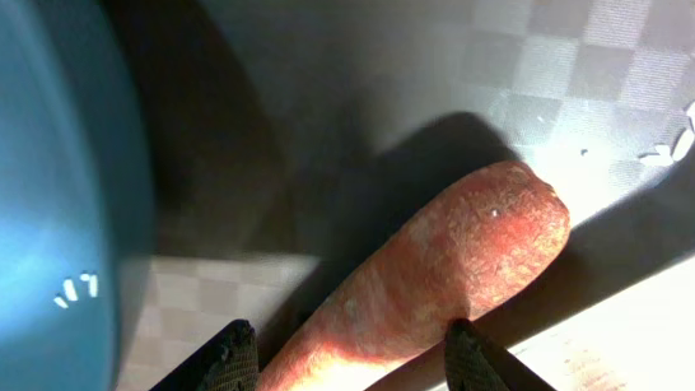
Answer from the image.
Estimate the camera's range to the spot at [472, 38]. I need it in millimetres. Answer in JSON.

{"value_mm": 92}

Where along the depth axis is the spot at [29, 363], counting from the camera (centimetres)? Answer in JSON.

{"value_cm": 12}

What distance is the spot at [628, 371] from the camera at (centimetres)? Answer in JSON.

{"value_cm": 13}

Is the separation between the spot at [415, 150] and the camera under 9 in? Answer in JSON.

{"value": true}

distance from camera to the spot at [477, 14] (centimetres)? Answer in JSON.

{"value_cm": 9}

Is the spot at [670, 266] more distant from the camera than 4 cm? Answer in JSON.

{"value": true}

